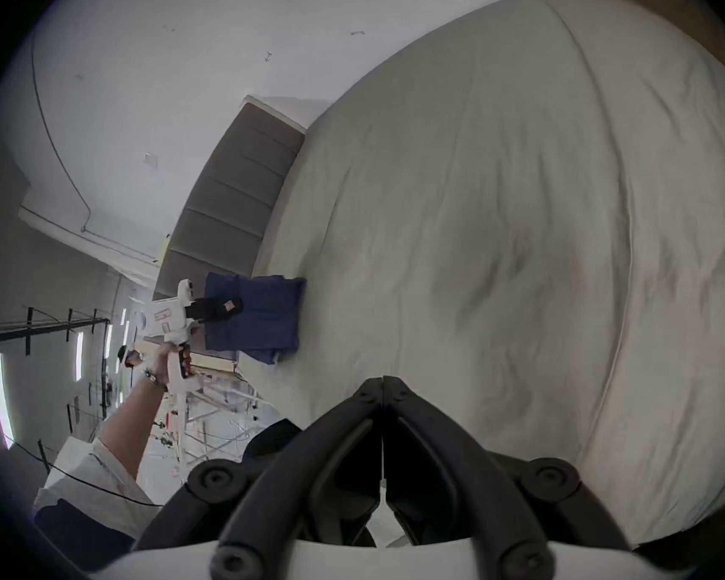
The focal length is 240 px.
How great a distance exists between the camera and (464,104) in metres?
0.290

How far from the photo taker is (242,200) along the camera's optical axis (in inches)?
33.65

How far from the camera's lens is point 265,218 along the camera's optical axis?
922 mm

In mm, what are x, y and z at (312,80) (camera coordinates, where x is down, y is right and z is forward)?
(-918, -239, 781)

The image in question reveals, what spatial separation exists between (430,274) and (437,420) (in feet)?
0.693

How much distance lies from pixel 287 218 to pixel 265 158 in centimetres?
45.7

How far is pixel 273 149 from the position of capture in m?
0.943

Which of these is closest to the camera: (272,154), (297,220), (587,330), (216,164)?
(587,330)

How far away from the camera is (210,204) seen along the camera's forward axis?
2.537 ft

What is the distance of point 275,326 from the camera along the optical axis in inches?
18.56

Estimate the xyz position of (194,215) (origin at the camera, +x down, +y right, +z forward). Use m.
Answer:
(-0.267, -0.632, 0.733)

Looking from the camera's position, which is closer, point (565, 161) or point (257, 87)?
point (565, 161)

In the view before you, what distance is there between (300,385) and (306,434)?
0.380 metres

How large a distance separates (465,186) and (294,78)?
105.8 centimetres

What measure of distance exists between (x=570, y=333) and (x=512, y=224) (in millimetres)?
119

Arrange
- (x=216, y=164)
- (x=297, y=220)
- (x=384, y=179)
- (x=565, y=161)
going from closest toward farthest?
(x=565, y=161), (x=384, y=179), (x=297, y=220), (x=216, y=164)

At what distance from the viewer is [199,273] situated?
74.4cm

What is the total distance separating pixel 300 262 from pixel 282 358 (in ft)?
0.710

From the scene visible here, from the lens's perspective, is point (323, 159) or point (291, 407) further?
point (323, 159)

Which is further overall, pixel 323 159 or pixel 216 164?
pixel 216 164

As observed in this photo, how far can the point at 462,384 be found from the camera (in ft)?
0.670

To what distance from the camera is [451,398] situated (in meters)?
0.208

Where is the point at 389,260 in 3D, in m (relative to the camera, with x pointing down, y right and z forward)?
(-0.040, 0.036, 0.323)
